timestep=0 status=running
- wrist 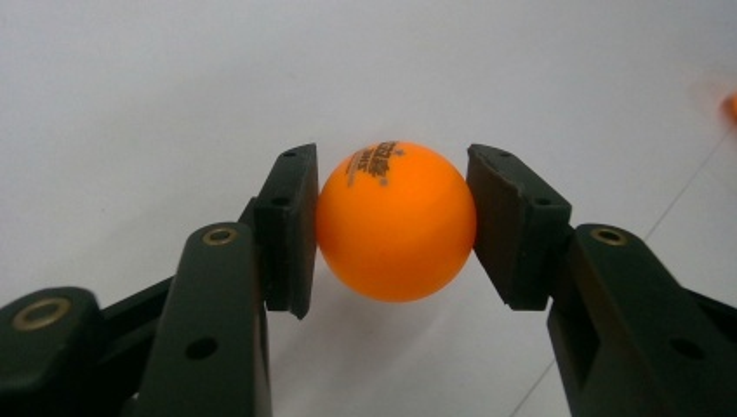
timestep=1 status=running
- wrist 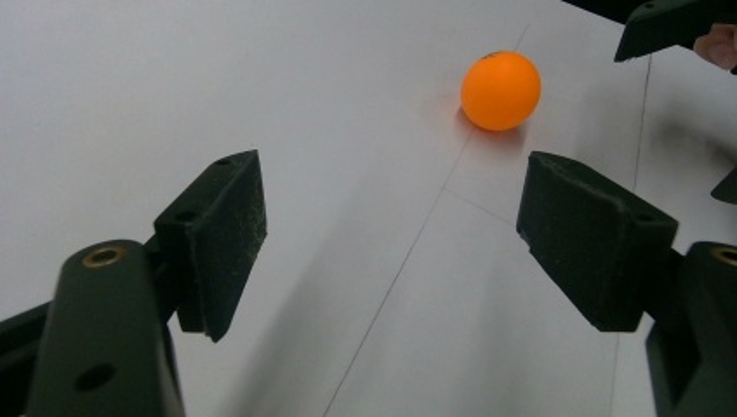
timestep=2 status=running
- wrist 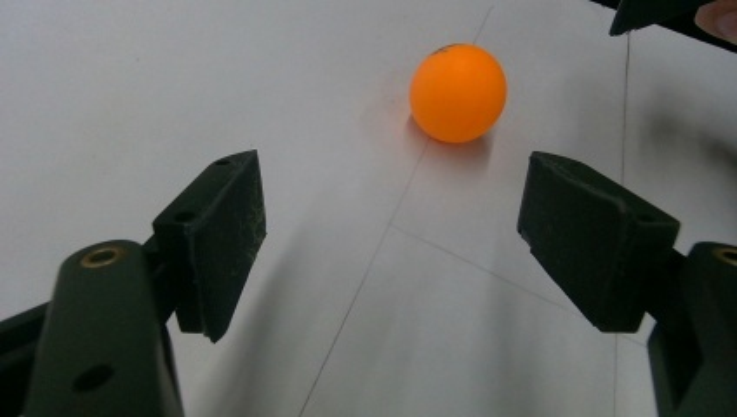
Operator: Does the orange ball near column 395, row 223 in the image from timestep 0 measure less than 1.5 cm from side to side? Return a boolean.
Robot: false
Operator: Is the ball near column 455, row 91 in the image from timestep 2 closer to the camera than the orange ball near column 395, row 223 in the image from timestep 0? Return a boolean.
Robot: false
